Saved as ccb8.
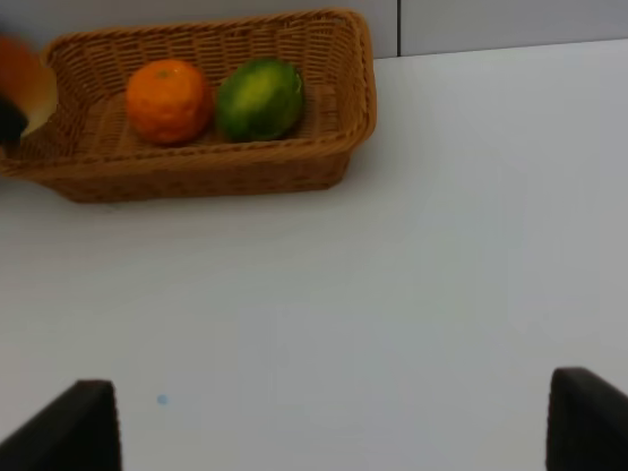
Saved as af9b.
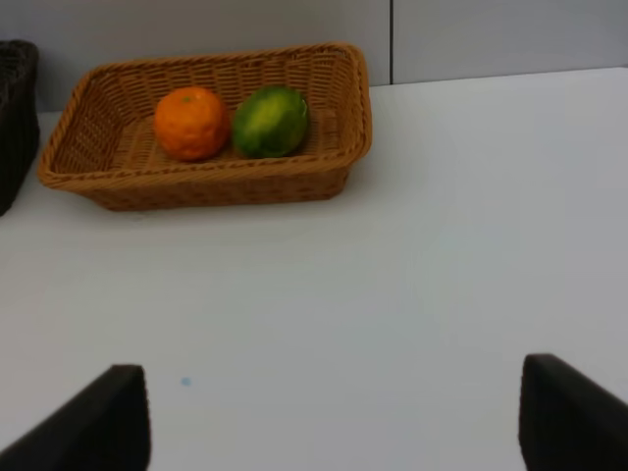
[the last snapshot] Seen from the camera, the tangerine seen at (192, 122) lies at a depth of 54.0 centimeters.
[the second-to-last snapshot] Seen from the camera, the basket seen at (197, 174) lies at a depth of 51.4 centimeters.
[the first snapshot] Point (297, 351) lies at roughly 44.3 centimeters from the camera.
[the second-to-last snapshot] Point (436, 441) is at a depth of 39.2 centimeters.
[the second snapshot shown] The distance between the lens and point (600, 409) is 9.3 centimeters.
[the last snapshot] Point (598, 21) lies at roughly 60.2 centimeters from the camera.
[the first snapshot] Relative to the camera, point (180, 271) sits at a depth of 50.1 centimeters.
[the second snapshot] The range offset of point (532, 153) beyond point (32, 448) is 47.2 centimeters.
